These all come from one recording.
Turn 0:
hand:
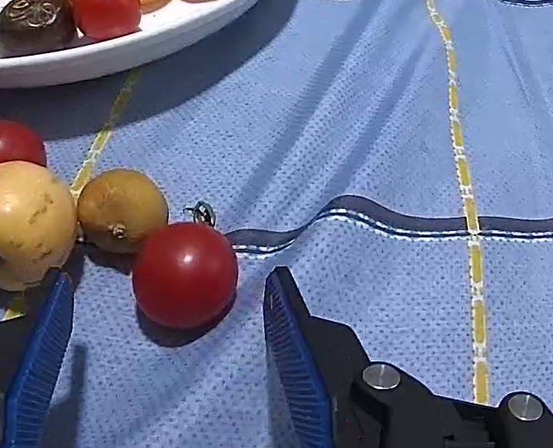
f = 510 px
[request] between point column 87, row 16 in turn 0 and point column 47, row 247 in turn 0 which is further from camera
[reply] I think point column 87, row 16 in turn 0.
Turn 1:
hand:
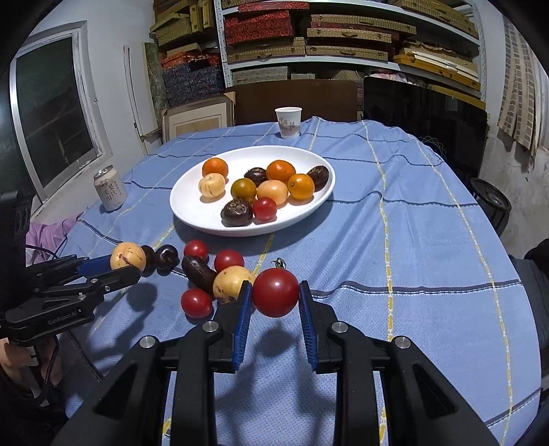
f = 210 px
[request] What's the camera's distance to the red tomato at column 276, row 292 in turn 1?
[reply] It's about 11.5 centimeters away.
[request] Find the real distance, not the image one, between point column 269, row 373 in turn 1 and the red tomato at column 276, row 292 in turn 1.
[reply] Just about 8.3 centimeters.
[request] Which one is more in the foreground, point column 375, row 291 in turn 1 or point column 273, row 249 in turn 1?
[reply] Point column 375, row 291 in turn 1, I think.
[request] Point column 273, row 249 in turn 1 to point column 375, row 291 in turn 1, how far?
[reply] Close to 12.4 centimeters.
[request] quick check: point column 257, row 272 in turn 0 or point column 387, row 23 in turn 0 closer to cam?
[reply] Pretty sure it's point column 257, row 272 in turn 0.
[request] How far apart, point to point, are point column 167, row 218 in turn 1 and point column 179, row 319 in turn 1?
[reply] That's roughly 18.9 centimeters.
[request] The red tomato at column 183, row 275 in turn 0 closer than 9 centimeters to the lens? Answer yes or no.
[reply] no
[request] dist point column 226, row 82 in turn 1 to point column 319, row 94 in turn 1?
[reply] Roughly 66.2 centimeters.
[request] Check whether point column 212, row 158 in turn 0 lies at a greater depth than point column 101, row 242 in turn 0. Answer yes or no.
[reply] yes
